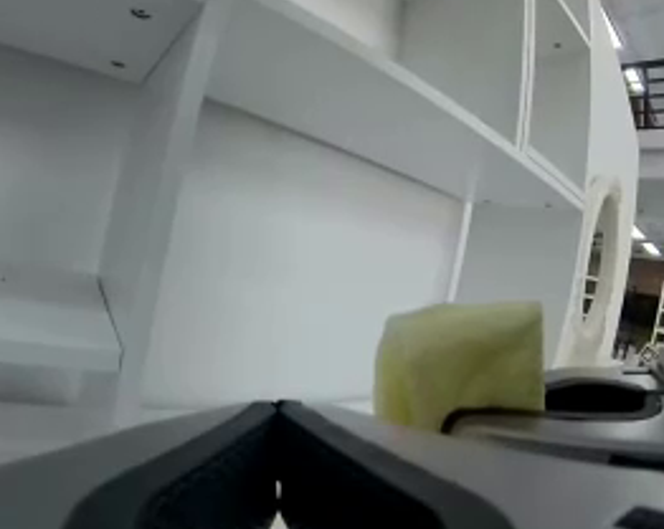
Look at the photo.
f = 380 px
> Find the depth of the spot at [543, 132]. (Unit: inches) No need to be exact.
About 27 in from the camera.
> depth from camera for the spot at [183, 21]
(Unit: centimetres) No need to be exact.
Estimated at 22 cm.
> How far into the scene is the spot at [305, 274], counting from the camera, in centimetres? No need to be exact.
Close to 61 cm.
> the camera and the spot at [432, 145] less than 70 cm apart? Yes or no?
yes
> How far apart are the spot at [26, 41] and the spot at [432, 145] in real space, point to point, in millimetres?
About 486 mm, straight-line.
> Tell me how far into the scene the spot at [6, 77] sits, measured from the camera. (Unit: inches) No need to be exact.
Approximately 12 in.
